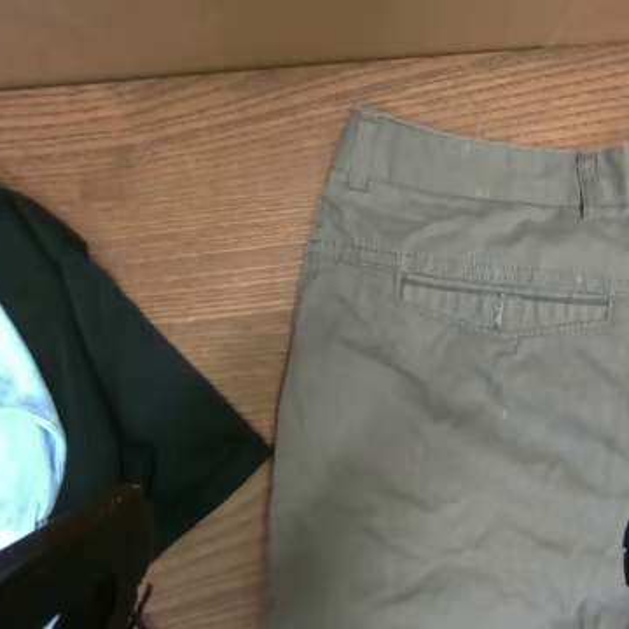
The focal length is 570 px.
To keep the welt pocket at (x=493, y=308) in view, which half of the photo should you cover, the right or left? Left
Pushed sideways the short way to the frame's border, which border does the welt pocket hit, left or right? Right
